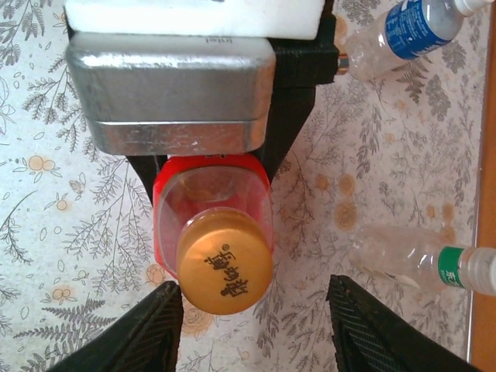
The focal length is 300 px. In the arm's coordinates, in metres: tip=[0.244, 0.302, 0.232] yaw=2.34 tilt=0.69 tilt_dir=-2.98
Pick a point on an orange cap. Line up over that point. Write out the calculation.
Orange cap: at (225, 271)
Where the gripper would land: (255, 289)
Gap right in the picture ≈ -0.010 m
Gap up in the picture ≈ 0.007 m
Picture right, in the arm's axes = (cos(yaw), sin(yaw)) = (cos(2.34), sin(2.34)) = (-0.696, 0.718)
Picture up, in the arm's axes = (-sin(yaw), cos(yaw)) = (-0.718, -0.696)
Move = gap right * picture right + gap up * picture up = -0.010 * (-0.696, 0.718) + 0.007 * (-0.718, -0.696) = (0.002, -0.012) m
Goal = tip + move = (0.244, 0.302) + (0.002, -0.012) = (0.246, 0.290) m
Length of the move = sqrt(0.002^2 + (-0.012)^2) = 0.012 m
Already lined up (within 0.02 m)? 0.012 < 0.02, so yes
